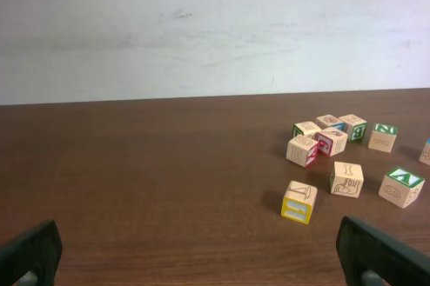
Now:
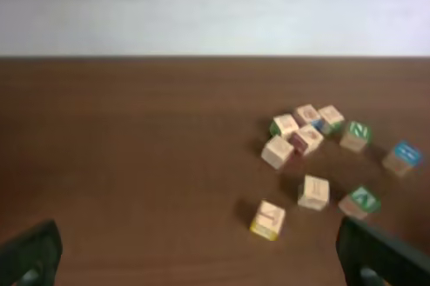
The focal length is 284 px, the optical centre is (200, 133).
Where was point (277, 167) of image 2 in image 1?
[303, 165]
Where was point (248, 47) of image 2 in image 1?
[264, 85]
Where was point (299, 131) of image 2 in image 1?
[322, 131]
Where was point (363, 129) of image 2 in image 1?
[389, 128]
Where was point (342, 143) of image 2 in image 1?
[370, 146]
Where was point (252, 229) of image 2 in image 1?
[284, 214]
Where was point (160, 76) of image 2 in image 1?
[185, 109]
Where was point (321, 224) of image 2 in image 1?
[362, 210]
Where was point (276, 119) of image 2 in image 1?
[297, 124]
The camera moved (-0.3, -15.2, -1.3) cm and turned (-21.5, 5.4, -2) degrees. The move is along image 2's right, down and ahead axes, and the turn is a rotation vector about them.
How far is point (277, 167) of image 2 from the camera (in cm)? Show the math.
Match in image 1: (303, 165)
Lens distortion: small
Corrected for the turn = (303, 165) rotated by (21.5, -5.4, 2) degrees = (276, 60)
Disparity in y = 60 - 167 = -107 px
Pixels from centre = 60 - 133 = -73 px
Depth = (focal length * move down - pixels from centre * move ahead) / disparity = (284 * (-15.2) - (-73) * (-1.3)) / (-107) = (-4316.8 - 94.9) / (-107) = -4411.7 / (-107) = 41.2 cm
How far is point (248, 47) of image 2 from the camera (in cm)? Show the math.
Match in image 1: (264, 85)
Lens distortion: small
Corrected for the turn = (264, 85) rotated by (21.5, -5.4, 2) degrees = (247, -34)
Disparity in y = -34 - 47 = -81 px
Pixels from centre = -34 - 133 = -167 px
Depth = (focal length * move down - pixels from centre * move ahead) / disparity = (284 * (-15.2) - (-167) * (-1.3)) / (-81) = (-4316.8 - 217.1) / (-81) = -4533.9 / (-81) = 56.0 cm
